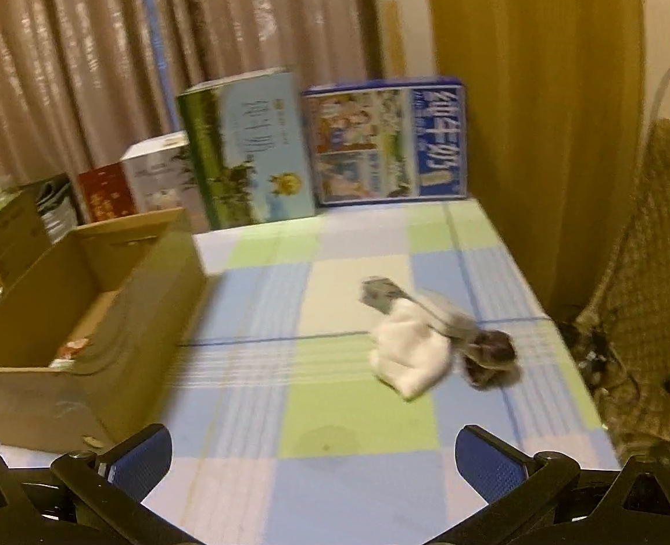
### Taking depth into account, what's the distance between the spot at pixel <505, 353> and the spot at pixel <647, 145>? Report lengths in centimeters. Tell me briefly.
It comes to 67.2 cm.

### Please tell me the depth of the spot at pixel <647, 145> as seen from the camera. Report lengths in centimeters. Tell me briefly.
The camera is 70.9 cm from the spot at pixel <647, 145>.

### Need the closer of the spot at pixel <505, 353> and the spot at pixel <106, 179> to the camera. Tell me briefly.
The spot at pixel <505, 353> is the nearer one.

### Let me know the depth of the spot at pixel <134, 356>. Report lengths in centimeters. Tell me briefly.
I'd say 42.0 cm.

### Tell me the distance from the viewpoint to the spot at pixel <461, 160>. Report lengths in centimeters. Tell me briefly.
Depth: 75.7 cm.

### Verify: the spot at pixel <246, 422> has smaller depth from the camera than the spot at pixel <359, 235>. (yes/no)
yes

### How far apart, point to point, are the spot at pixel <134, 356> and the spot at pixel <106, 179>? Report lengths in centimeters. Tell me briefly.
My estimate is 48.9 cm.

